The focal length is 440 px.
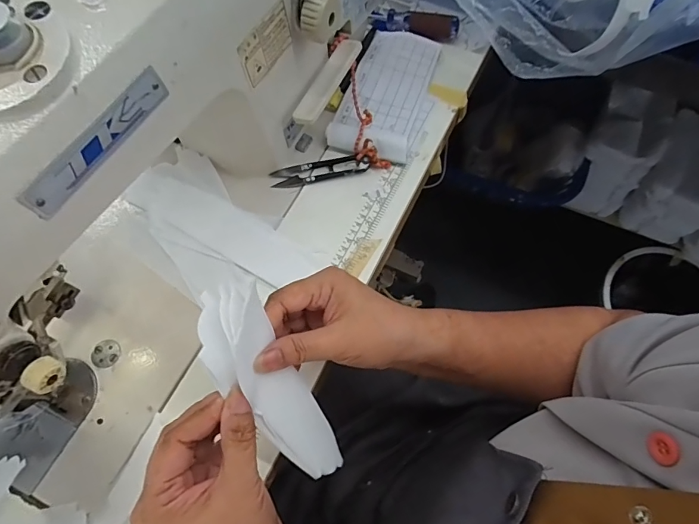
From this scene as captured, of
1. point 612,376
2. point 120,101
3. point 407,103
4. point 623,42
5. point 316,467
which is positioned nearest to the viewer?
point 120,101

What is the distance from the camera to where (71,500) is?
355 mm

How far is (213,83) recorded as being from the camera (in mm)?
311

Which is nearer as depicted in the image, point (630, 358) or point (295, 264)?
point (630, 358)

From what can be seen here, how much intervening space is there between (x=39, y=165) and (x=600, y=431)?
33.8 centimetres

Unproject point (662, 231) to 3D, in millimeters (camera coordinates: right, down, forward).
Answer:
(644, -61, 854)

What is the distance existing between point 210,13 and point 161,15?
0.123 feet

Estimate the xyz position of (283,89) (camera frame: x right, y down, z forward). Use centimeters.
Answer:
(-5.9, -15.6, 39.8)

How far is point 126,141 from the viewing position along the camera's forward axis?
27.0 cm

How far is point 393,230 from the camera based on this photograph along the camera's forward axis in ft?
1.408

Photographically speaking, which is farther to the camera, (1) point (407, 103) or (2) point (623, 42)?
(1) point (407, 103)

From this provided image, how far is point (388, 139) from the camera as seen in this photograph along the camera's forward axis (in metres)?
0.454

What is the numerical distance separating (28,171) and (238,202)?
8.77 inches

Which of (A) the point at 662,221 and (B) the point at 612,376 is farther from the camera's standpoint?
(A) the point at 662,221

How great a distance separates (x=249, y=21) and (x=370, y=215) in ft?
0.646

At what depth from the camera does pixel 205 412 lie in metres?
0.278

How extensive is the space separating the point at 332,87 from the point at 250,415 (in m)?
0.299

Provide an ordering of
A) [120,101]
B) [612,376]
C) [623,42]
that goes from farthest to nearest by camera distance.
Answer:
[623,42] > [612,376] > [120,101]

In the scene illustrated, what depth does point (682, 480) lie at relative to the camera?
0.638 feet

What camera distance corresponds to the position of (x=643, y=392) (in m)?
0.240

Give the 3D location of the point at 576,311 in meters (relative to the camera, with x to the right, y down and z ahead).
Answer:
(0.201, 0.044, 0.373)

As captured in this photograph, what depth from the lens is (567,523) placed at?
0.219 meters

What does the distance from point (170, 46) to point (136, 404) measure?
0.935ft
